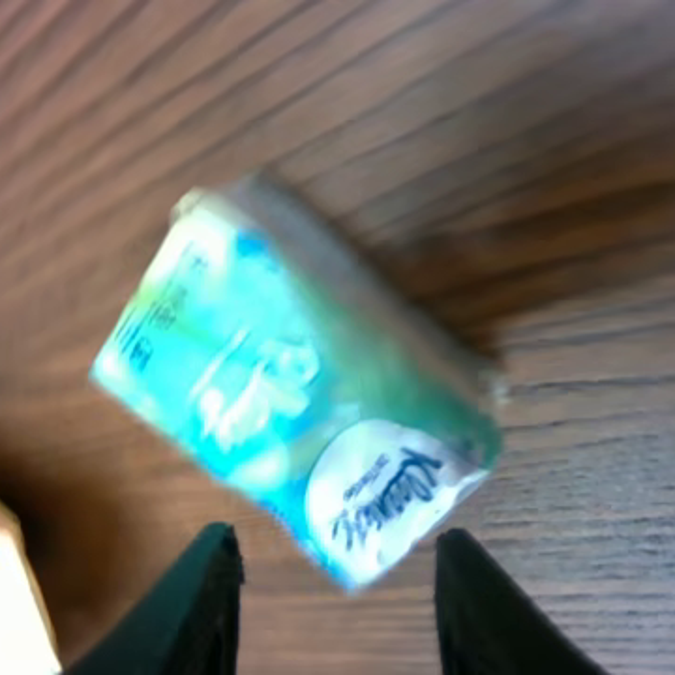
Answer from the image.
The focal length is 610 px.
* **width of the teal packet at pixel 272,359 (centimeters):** 7
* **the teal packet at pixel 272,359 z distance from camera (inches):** 4
